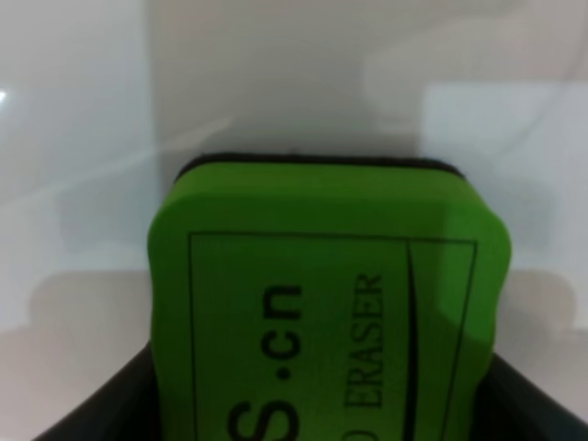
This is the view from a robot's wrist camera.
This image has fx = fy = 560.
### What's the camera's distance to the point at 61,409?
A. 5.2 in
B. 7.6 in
A.

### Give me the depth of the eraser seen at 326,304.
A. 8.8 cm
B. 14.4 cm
A.

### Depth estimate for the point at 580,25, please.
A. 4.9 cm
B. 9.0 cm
B.

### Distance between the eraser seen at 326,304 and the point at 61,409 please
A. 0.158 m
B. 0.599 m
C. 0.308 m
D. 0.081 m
D.

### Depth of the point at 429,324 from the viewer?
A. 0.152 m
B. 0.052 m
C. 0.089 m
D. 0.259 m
C.

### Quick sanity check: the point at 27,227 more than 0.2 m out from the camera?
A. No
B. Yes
A.

